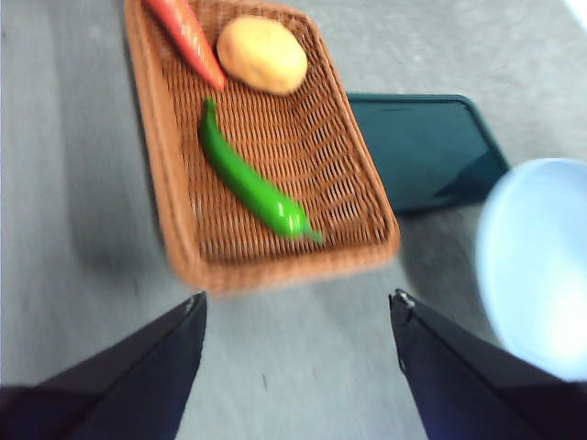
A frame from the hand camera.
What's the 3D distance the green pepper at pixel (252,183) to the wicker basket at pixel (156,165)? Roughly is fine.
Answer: About 3 inches.
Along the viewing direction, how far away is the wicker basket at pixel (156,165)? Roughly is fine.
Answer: About 12 inches.
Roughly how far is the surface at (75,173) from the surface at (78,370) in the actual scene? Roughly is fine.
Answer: About 12 inches.
